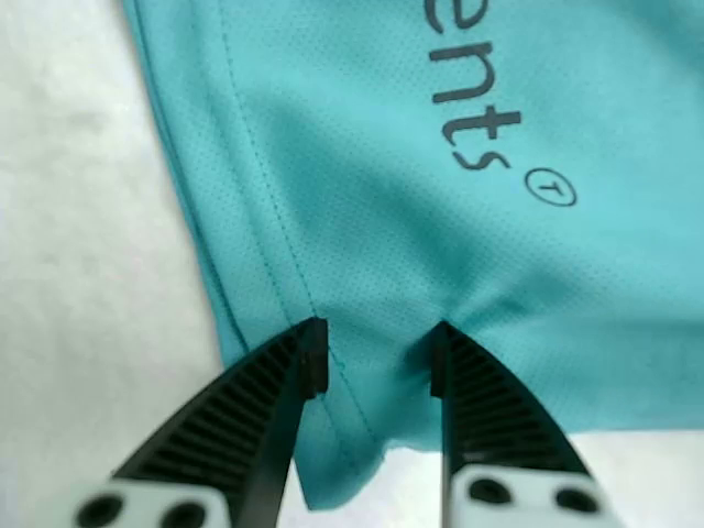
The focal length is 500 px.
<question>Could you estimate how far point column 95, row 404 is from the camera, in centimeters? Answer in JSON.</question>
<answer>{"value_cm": 15.2}</answer>
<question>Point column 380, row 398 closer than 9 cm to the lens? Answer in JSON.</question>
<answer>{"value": false}</answer>
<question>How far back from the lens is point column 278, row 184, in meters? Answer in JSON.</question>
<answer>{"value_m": 0.138}</answer>
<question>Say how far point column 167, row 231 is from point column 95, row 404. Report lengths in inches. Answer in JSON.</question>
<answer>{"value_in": 2.3}</answer>
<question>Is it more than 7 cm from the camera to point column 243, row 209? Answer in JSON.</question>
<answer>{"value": true}</answer>
